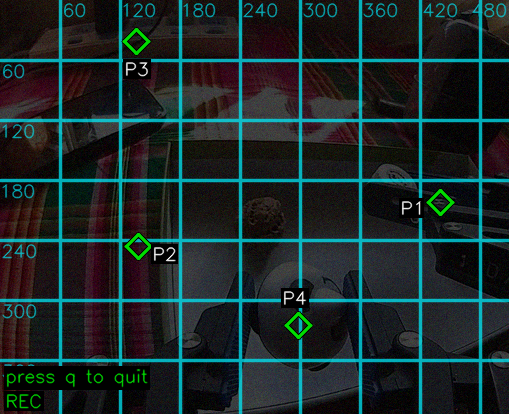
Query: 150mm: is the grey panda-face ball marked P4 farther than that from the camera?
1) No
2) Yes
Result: 1)
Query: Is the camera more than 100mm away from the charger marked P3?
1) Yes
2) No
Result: 1)
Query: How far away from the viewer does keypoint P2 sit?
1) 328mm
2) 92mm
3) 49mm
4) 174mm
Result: 4)
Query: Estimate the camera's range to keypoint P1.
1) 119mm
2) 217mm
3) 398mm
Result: 1)
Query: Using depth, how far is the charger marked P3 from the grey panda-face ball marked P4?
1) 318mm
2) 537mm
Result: 1)
